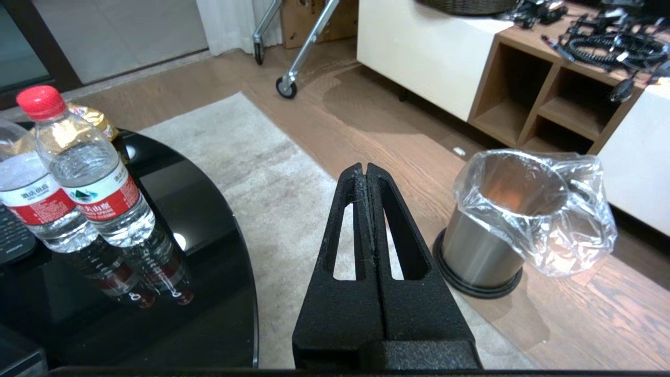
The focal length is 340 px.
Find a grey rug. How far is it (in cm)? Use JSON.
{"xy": [275, 185], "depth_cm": 116.3}
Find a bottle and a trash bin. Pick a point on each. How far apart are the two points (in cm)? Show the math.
Bottle: pixel (77, 153), depth ≈ 32.9 cm
Trash bin: pixel (517, 203), depth ≈ 84.0 cm
Offset in the image plane ≈ 70.7 cm
Depth offset = 84.0 - 32.9 = 51.1 cm
Total distance = √(offset in the image plane² + depth offset²) = √(70.7² + 51.1²) = 87.2 cm
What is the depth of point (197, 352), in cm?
33.8
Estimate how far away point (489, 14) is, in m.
1.023
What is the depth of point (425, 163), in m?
1.239
